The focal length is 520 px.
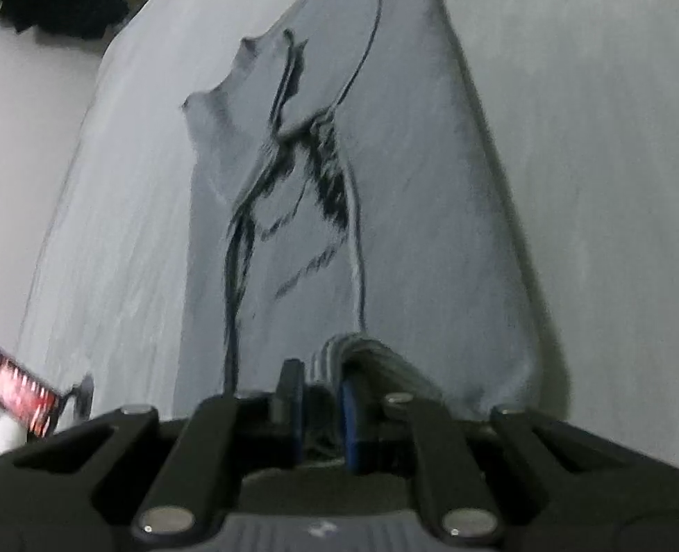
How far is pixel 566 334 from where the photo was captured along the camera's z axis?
6.60 inches

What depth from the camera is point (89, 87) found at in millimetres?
2337

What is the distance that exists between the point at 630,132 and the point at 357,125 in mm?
164

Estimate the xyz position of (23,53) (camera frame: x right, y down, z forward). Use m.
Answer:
(-1.634, -1.134, 2.106)

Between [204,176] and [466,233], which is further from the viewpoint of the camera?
[204,176]

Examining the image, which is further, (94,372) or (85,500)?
(94,372)

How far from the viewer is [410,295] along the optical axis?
0.723 ft

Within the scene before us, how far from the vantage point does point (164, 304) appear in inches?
18.11

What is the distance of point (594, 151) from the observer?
17.7cm

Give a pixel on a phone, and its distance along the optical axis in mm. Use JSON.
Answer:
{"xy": [5, 384], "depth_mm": 526}

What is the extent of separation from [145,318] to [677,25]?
492mm

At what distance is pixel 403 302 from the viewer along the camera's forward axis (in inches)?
8.77

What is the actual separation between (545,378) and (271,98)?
12.72 inches

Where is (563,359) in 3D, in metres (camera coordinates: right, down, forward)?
(0.078, 0.029, 0.165)

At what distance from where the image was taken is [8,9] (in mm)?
1941

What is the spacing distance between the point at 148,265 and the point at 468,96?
407mm

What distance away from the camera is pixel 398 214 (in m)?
0.24

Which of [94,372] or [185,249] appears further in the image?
[94,372]
